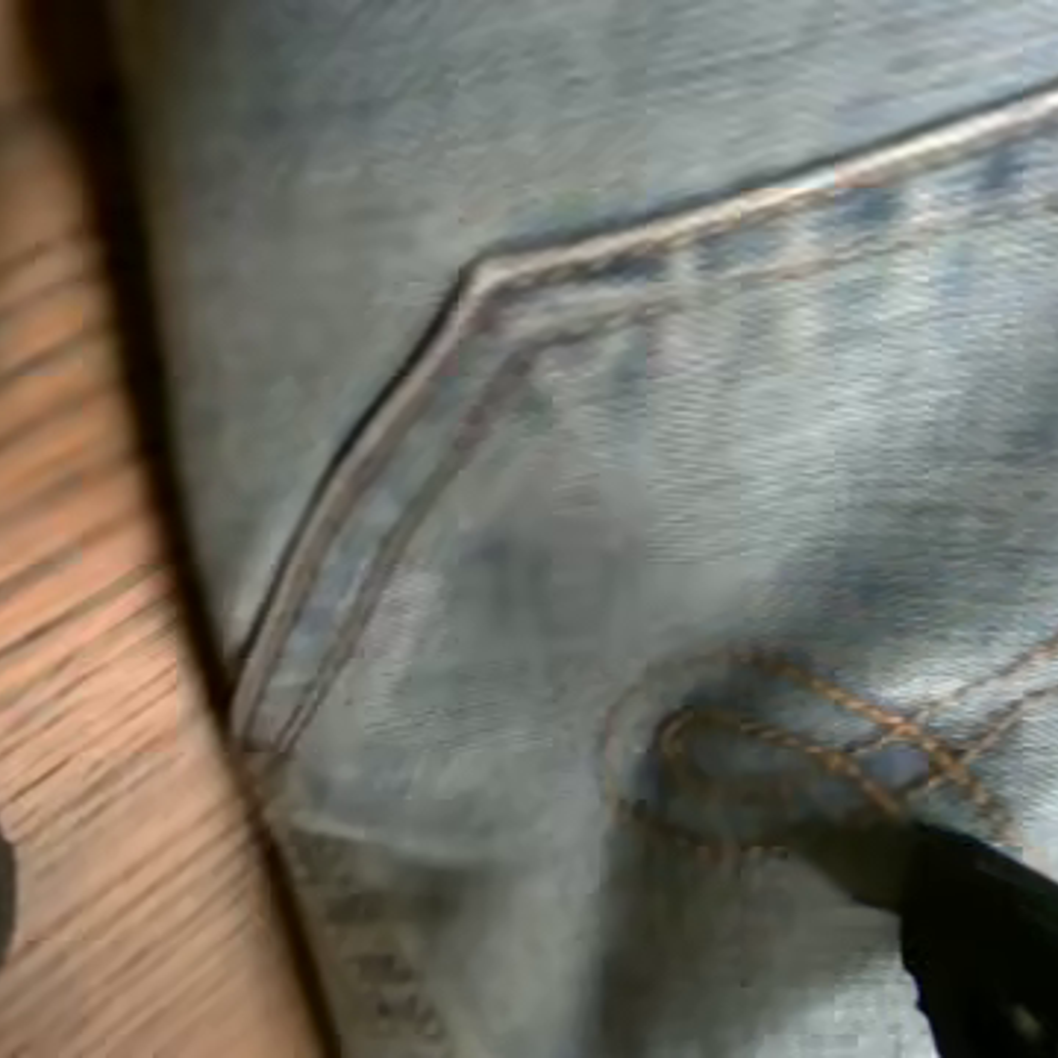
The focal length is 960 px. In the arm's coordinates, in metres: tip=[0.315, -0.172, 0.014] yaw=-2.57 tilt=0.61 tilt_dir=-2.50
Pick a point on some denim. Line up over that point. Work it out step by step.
Denim: at (794, 504)
Going straight down, the gripper lands at: (359, 770)
Offset right in the picture ≈ 0.046 m
Offset up in the picture ≈ 0.030 m
Picture right, in the arm's axes = (cos(yaw), sin(yaw)) = (cos(-2.57), sin(-2.57)) = (-0.841, -0.541)
Picture up, in the arm's axes = (-sin(yaw), cos(yaw)) = (0.541, -0.841)
Move = offset right × picture right + offset up × picture up = 0.046 × (-0.841, -0.541) + 0.030 × (0.541, -0.841) = (-0.022, -0.050) m
Goal = tip + move = (0.315, -0.172) + (-0.022, -0.050) = (0.293, -0.222) m
Length of the move = √((-0.022)² + (-0.050)²) = 0.055 m
Lined up to begin with (within 0.02 m)? 0.055 ≥ 0.02, so no
